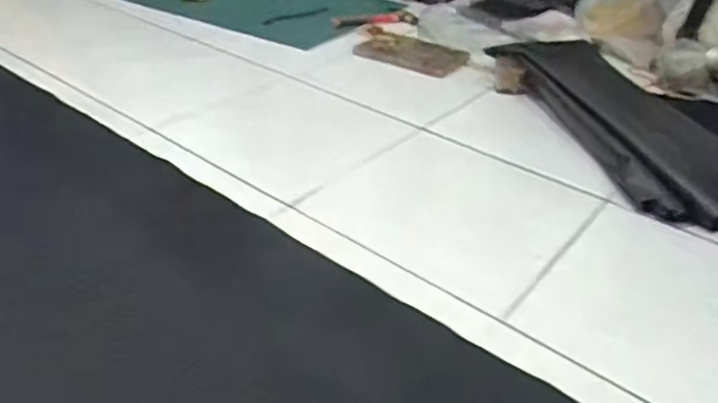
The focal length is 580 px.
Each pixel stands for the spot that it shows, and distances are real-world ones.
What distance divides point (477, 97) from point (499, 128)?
0.440ft

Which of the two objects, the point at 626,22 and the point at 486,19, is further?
the point at 486,19

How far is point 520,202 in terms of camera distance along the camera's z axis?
3.843ft

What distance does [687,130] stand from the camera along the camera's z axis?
1.198 m

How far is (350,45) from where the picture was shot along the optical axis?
62.52 inches

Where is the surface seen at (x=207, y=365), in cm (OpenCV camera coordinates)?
(-20.6, 22.5, 78.4)

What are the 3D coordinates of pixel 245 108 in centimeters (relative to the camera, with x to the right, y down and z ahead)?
(-25.3, -20.8, 128.0)

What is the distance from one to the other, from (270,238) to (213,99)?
1.783 feet

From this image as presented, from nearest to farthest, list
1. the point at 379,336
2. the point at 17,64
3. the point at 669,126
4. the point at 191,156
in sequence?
1. the point at 379,336
2. the point at 191,156
3. the point at 669,126
4. the point at 17,64

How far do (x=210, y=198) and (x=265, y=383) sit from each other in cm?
30.6

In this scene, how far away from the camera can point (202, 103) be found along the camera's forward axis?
4.160 feet

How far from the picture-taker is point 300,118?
4.264ft

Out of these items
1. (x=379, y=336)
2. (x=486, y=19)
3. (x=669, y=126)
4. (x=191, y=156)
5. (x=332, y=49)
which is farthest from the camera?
(x=486, y=19)

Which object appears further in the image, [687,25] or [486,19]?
[486,19]

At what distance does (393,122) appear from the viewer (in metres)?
1.296

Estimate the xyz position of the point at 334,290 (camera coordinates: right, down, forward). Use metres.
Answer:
(-0.035, 0.127, 0.825)

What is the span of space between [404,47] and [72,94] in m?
0.857

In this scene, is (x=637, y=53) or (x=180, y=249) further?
(x=637, y=53)

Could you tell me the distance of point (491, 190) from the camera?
3.964ft

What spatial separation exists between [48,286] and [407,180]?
77.1 cm

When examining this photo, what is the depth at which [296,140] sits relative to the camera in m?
1.303

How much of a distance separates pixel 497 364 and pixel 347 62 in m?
1.052

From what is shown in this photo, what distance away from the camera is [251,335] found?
810 millimetres
